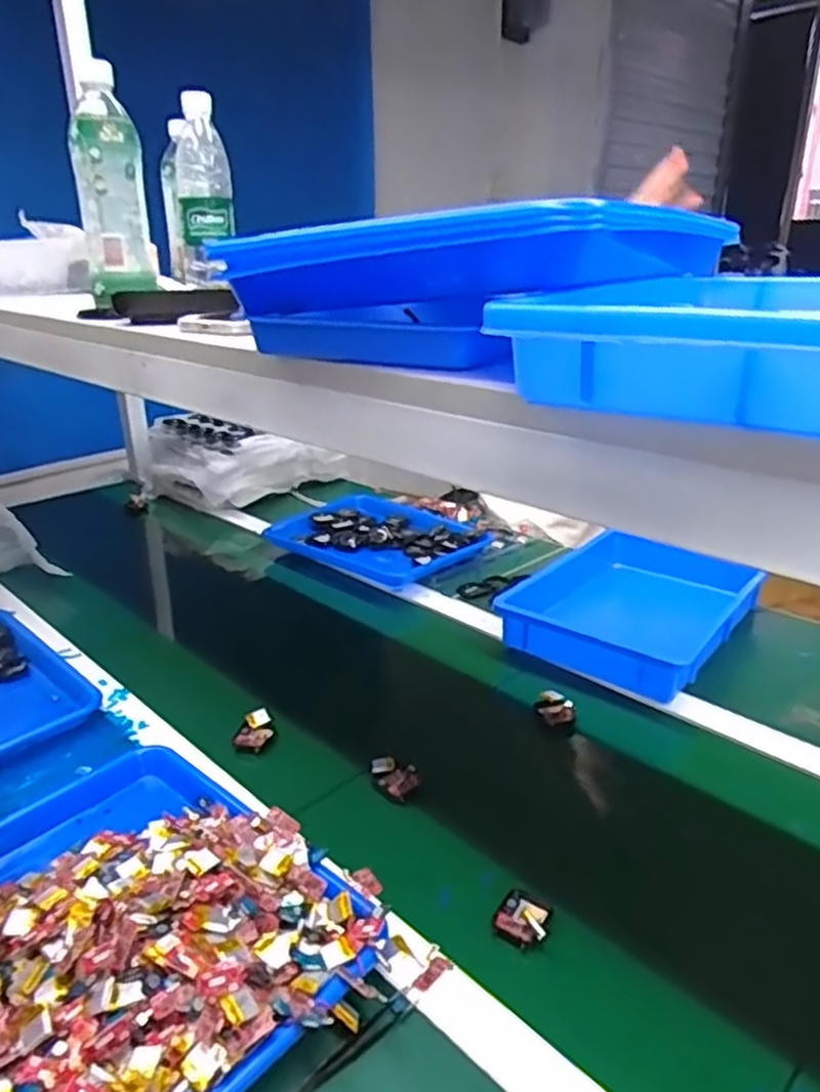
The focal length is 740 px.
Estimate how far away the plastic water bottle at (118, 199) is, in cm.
72.1
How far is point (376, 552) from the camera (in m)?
1.24
